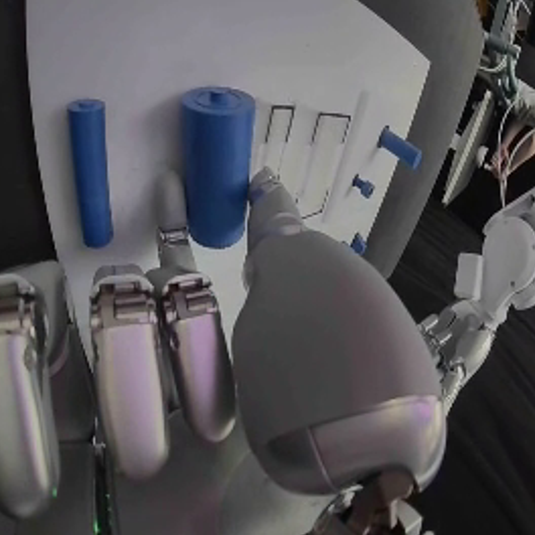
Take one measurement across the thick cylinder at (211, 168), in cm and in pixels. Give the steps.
Physical size ~ 3.1 cm
Edges: (183, 168), (250, 168)
Size in pixels = 250 - 183 = 67 px
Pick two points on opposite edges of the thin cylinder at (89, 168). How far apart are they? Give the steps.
Physical size ~ 5.2 cm
Edges: (85, 99), (95, 247)
Size in pixels = sqrt((95 - 85)**2 + (247 - 99)**2) = 148 px
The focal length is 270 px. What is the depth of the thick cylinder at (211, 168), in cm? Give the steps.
Distance from the camera = focal length * physical size / size in pixels = 270 * 3.1 / 67 = 12.5 cm
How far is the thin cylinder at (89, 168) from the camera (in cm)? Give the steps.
Distance from the camera = focal length * physical size / size in pixels = 270 * 5.2 / 148 = 9.5 cm
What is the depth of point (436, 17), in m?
0.243
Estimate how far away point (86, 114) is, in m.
0.083
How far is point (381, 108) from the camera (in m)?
0.236
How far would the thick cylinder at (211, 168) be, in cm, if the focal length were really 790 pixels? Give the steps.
Distance from the camera = focal length * physical size / size in pixels = 790 * 3.1 / 67 = 36.6 cm
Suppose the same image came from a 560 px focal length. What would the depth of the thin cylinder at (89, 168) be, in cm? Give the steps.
Distance from the camera = focal length * physical size / size in pixels = 560 * 5.2 / 148 = 19.7 cm
